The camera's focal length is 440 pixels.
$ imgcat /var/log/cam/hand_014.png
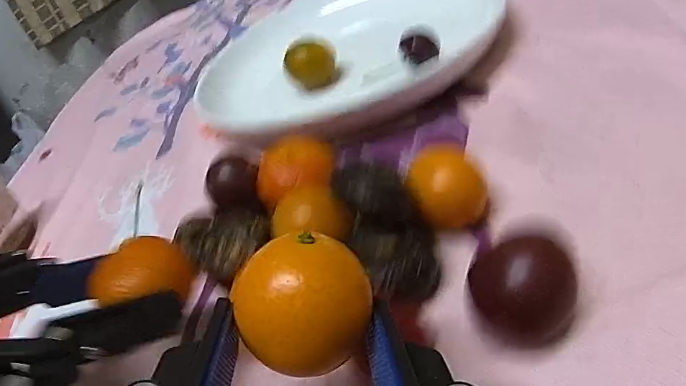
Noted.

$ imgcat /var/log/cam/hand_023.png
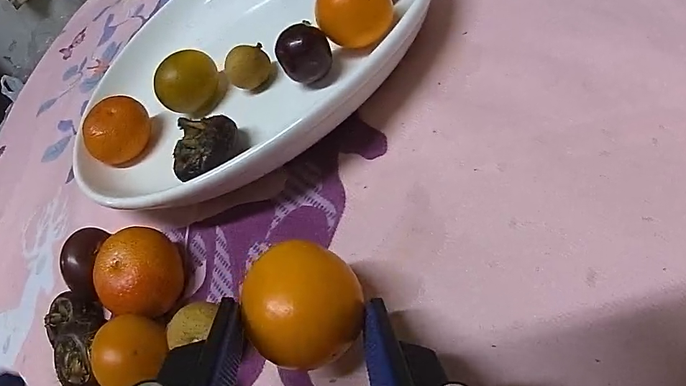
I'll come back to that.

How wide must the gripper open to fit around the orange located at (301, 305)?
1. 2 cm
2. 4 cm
2
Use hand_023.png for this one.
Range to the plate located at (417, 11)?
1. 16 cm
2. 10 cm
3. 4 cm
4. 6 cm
1
